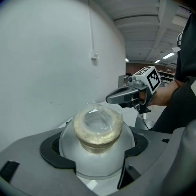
> Give an estimate of the distance between the point at (78, 60) and the point at (106, 93). Report lengths in cm. Leave out the unit.
72.2
> The point at (98, 61) is how far from the camera in cm? Leave out the unit.
67.5
> Tell me the distance from the camera to the point at (130, 69). Report lengths in cm. Leave out the unit.
495.4
> Which object lies further away from the lens, the point at (138, 67) or the point at (78, 60)?
point at (138, 67)
